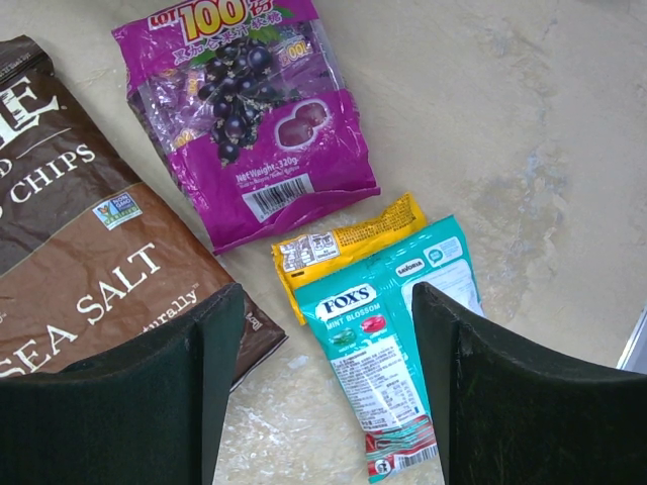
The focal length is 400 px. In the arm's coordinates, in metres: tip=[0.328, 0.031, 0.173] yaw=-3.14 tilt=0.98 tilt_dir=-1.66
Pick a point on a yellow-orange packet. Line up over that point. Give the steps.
Yellow-orange packet: pixel (306, 258)
Spot straight below the gripper: (304, 284)
Gap right in the picture: about 0.001 m
Gap up in the picture: about 0.019 m
Picture right, in the arm's axes = (cos(yaw), sin(yaw)) = (cos(-3.14), sin(-3.14)) = (-1.000, -0.002)
Picture up, in the arm's axes = (-sin(yaw), cos(yaw)) = (0.002, -1.000)
Move = gap right * picture right + gap up * picture up = 0.001 * (-1.000, -0.002) + 0.019 * (0.002, -1.000) = (-0.001, -0.019) m
New position = tip + move = (0.328, 0.031) + (-0.001, -0.019) = (0.327, 0.012) m
Length of the move = sqrt((-0.001)^2 + (-0.019)^2) = 0.019 m
Lined up before the move (within 0.02 m)? 0.019 < 0.02, so yes
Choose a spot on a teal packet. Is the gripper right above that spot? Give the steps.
Teal packet: pixel (356, 308)
Spot straight below the gripper: (304, 284)
Gap right in the picture: about 0.037 m
Gap up in the picture: about -0.017 m
Picture right, in the arm's axes = (cos(yaw), sin(yaw)) = (cos(-3.14), sin(-3.14)) = (-1.000, -0.002)
Picture up, in the arm's axes = (-sin(yaw), cos(yaw)) = (0.002, -1.000)
Move = gap right * picture right + gap up * picture up = 0.037 * (-1.000, -0.002) + (-0.017) * (0.002, -1.000) = (-0.037, 0.017) m
New position = tip + move = (0.328, 0.031) + (-0.037, 0.017) = (0.291, 0.048) m
Length of the move = sqrt((-0.037)^2 + 0.017^2) = 0.041 m
Lined up (within 0.02 m)? 0.041 >= 0.02, so no
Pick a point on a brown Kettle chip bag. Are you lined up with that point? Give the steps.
Brown Kettle chip bag: pixel (102, 265)
Spot straight below the gripper: (304, 284)
Gap right in the picture: about -0.129 m
Gap up in the picture: about 0.013 m
Picture right, in the arm's axes = (cos(yaw), sin(yaw)) = (cos(-3.14), sin(-3.14)) = (-1.000, -0.002)
Picture up, in the arm's axes = (-sin(yaw), cos(yaw)) = (0.002, -1.000)
Move = gap right * picture right + gap up * picture up = -0.129 * (-1.000, -0.002) + 0.013 * (0.002, -1.000) = (0.129, -0.013) m
New position = tip + move = (0.328, 0.031) + (0.129, -0.013) = (0.457, 0.018) m
Length of the move = sqrt(0.129^2 + (-0.013)^2) = 0.130 m
Lined up (within 0.02 m)? 0.130 >= 0.02, so no
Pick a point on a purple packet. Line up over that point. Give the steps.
Purple packet: pixel (239, 96)
Spot straight below the gripper: (304, 284)
Gap right in the picture: about -0.044 m
Gap up in the picture: about 0.119 m
Picture right, in the arm's axes = (cos(yaw), sin(yaw)) = (cos(-3.14), sin(-3.14)) = (-1.000, -0.002)
Picture up, in the arm's axes = (-sin(yaw), cos(yaw)) = (0.002, -1.000)
Move = gap right * picture right + gap up * picture up = -0.044 * (-1.000, -0.002) + 0.119 * (0.002, -1.000) = (0.044, -0.119) m
New position = tip + move = (0.328, 0.031) + (0.044, -0.119) = (0.372, -0.088) m
Length of the move = sqrt(0.044^2 + (-0.119)^2) = 0.127 m
Lined up before the move (within 0.02 m)? 0.127 >= 0.02, so no
